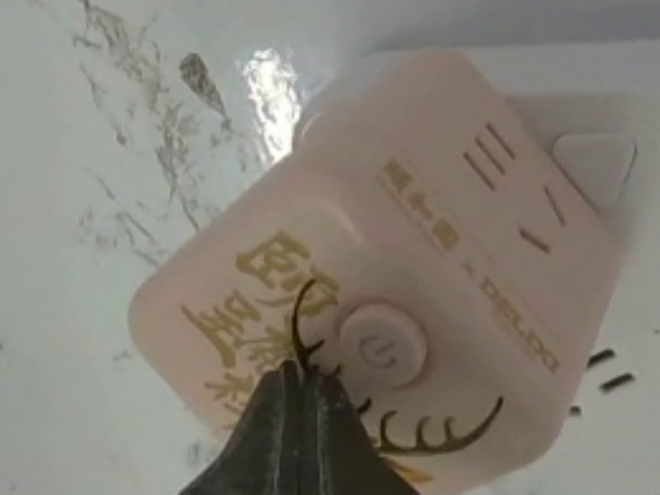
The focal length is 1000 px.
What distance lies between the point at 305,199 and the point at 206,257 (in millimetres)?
20

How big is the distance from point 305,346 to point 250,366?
0.012 metres

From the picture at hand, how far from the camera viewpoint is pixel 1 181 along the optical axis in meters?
0.260

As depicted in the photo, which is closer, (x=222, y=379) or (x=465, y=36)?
(x=222, y=379)

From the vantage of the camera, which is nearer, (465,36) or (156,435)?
(465,36)

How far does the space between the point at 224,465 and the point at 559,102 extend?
10.0 cm

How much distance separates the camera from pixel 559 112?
0.177 metres

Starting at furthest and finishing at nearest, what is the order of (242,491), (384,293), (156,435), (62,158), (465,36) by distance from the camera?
(156,435) > (62,158) > (465,36) > (384,293) > (242,491)

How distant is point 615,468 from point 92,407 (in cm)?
14.6

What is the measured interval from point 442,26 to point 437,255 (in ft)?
0.300

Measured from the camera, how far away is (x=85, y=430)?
283mm

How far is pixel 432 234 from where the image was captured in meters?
0.142

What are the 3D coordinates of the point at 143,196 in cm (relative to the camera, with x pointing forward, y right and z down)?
(25.1, -4.7, -1.3)

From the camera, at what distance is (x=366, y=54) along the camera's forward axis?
22.4 centimetres

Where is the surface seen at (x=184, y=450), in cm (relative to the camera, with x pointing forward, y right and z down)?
(27.6, -4.1, 5.7)

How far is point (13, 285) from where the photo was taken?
27.1cm

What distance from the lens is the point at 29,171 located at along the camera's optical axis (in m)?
0.257

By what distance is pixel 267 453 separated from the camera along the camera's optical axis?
0.357 ft

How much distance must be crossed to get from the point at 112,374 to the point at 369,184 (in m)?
0.155

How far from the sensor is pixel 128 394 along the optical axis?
275 mm

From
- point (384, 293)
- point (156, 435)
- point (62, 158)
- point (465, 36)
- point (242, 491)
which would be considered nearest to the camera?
point (242, 491)

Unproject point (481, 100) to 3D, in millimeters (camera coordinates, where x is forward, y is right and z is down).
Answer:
(169, 26, -25)
